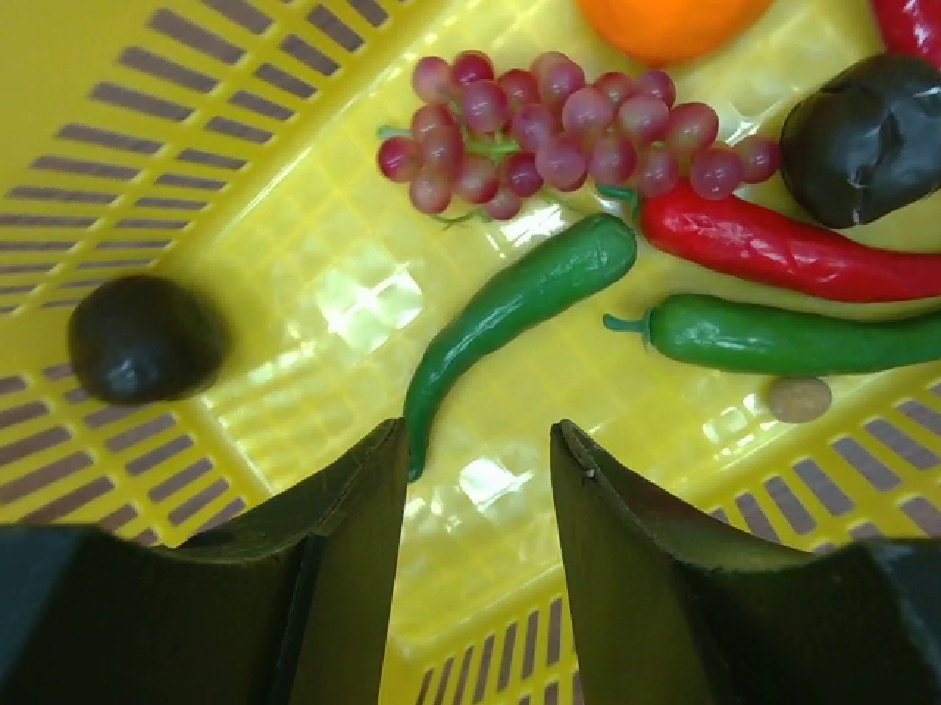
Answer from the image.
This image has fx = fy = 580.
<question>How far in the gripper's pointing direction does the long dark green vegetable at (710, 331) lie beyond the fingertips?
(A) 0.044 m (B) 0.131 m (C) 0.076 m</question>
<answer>C</answer>
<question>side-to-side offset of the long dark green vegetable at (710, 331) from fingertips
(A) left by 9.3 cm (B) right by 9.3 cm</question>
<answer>B</answer>
